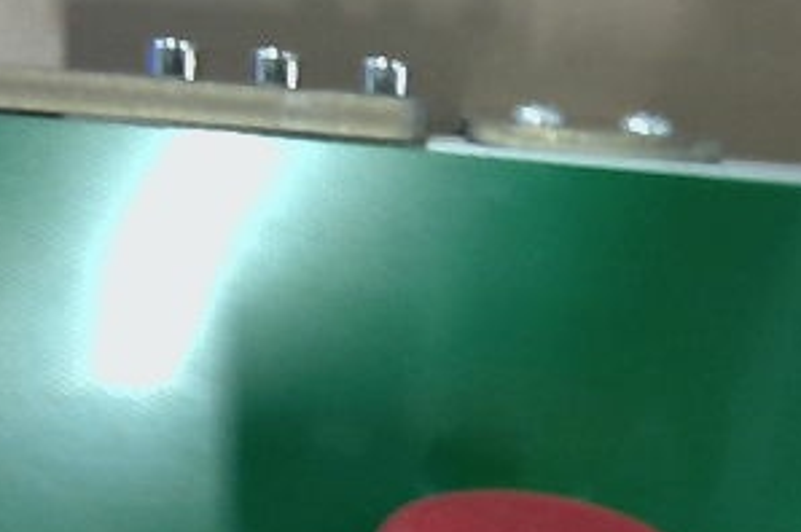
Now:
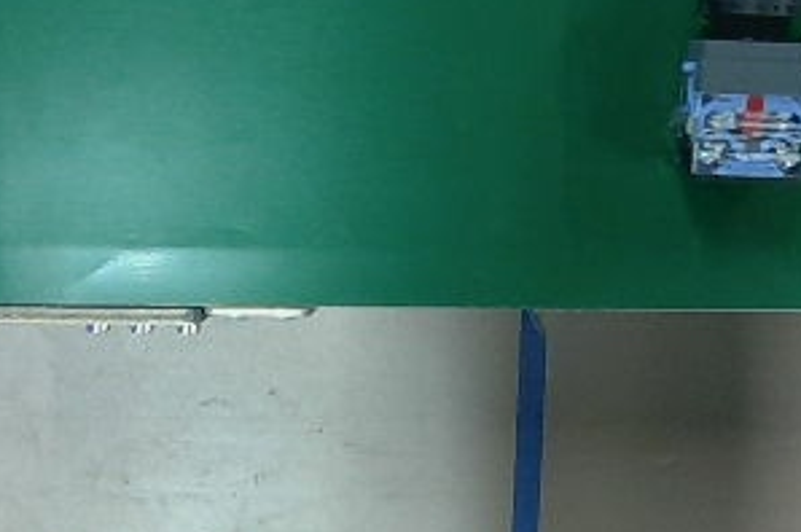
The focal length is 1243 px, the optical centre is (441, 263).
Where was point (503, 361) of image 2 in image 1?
out of view
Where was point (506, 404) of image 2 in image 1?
out of view
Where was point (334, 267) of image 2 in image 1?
out of view
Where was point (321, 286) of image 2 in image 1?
out of view
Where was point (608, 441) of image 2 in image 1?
out of view
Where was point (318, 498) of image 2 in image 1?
out of view
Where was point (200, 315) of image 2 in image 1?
out of view
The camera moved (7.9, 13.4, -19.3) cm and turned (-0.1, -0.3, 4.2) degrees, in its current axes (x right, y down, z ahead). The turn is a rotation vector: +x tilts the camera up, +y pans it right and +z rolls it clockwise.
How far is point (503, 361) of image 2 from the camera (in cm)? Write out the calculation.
Match in image 1: out of view, so can't triangulate
Estimated depth ≈ 45.0 cm
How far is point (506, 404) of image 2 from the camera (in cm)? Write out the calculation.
Match in image 1: out of view, so can't triangulate
Estimated depth ≈ 45.2 cm
